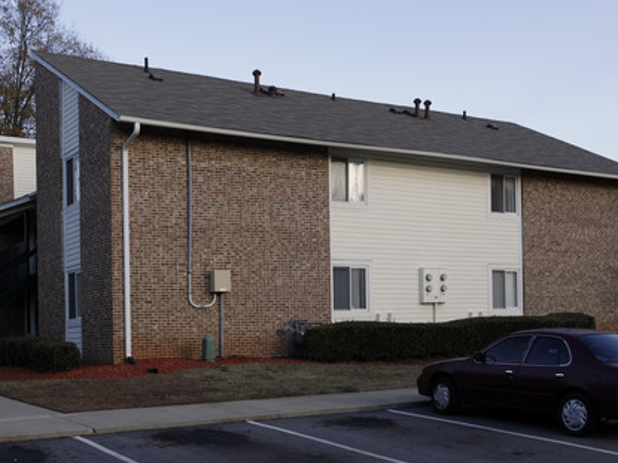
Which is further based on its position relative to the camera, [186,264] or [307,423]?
[186,264]

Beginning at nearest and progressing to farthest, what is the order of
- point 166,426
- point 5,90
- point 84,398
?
point 166,426
point 84,398
point 5,90

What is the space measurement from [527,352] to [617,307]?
17543 millimetres

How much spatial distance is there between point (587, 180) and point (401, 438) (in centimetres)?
1910

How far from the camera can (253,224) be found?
21.2 m

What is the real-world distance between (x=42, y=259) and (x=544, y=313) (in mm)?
14976

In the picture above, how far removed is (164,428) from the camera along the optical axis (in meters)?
12.2

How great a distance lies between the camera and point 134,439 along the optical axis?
11.2 metres

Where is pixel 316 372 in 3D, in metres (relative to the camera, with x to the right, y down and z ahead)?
(0.16, 3.03, 18.75)

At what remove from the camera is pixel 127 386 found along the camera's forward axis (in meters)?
16.1

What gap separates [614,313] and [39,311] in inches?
710

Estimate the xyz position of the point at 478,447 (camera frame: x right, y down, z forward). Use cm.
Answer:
(212, 270, 1099)

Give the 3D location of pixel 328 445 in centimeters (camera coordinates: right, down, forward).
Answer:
(24, 269, 1101)

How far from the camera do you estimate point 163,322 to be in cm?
1966

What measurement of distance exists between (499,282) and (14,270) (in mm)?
15178

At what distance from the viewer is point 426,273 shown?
24.4m

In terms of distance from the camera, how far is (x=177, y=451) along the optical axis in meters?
10.4

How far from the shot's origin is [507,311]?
2637 cm

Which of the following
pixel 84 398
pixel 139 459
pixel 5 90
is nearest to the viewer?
pixel 139 459

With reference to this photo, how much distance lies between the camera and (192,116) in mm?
20375

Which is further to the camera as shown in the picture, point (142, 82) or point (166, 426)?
point (142, 82)

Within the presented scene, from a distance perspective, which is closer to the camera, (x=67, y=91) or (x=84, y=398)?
(x=84, y=398)

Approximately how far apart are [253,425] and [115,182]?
8514 millimetres
